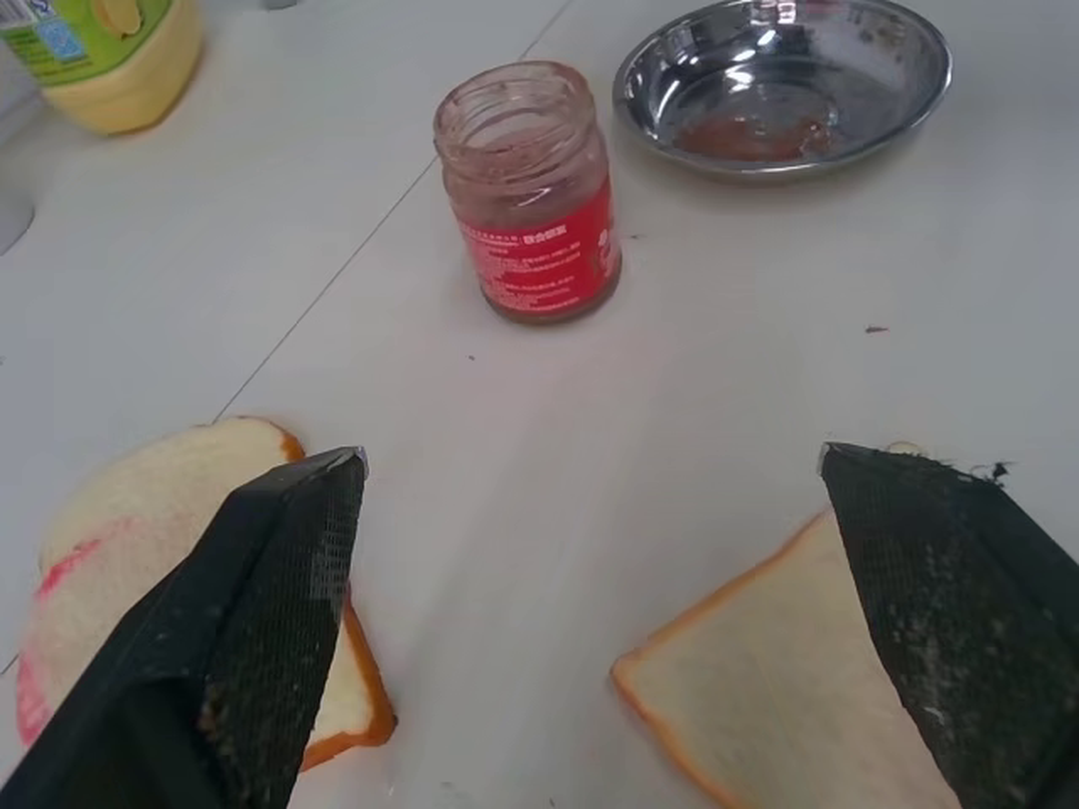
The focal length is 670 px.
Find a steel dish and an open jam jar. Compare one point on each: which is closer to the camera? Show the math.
Steel dish: pixel (783, 85), depth ≈ 31.5 cm
Open jam jar: pixel (528, 192), depth ≈ 20.9 cm
Comparison: 20.9 < 31.5
Closer: open jam jar
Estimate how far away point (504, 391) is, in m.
0.248
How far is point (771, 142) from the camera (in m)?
0.295
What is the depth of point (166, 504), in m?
0.235
